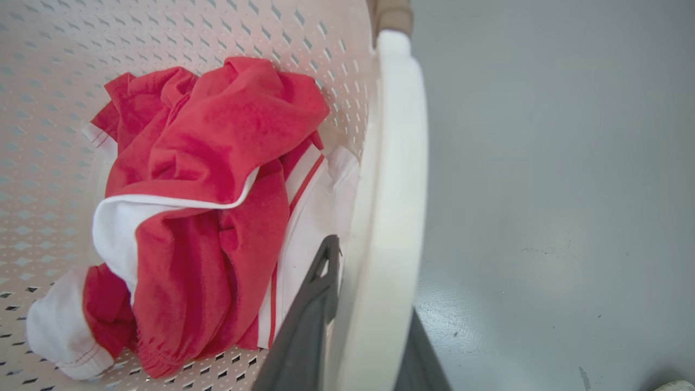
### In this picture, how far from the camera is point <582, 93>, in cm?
~30.4 centimeters

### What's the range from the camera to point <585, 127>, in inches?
~12.0 inches

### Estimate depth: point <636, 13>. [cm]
~31.9 centimeters

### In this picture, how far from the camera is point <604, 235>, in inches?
~11.9 inches

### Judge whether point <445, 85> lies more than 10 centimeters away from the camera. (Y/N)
Y

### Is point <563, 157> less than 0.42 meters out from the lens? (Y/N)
Y

